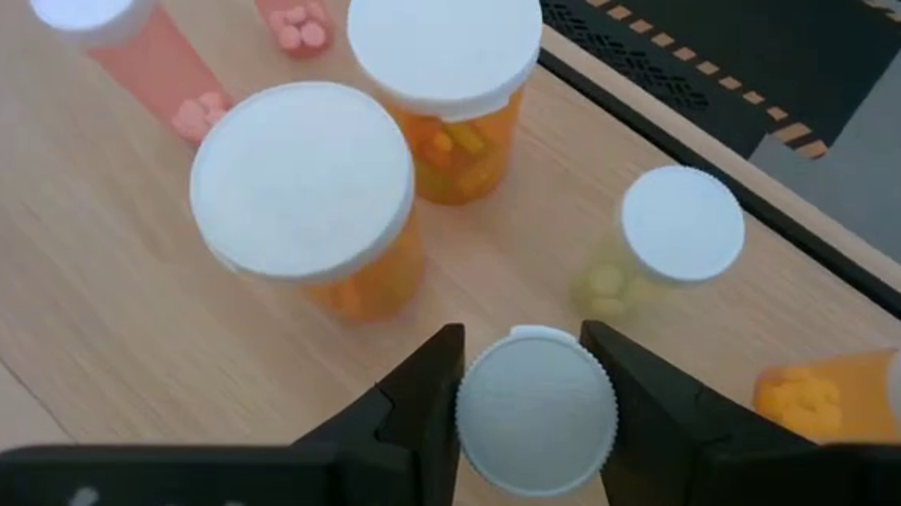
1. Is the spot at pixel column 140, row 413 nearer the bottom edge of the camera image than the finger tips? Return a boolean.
true
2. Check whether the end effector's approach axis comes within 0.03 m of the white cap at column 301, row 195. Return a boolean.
false
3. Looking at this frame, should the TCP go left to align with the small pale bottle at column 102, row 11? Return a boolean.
true
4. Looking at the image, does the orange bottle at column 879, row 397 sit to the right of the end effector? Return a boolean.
true
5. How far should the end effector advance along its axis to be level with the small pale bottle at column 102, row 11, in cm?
4
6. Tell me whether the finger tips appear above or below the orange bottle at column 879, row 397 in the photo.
above
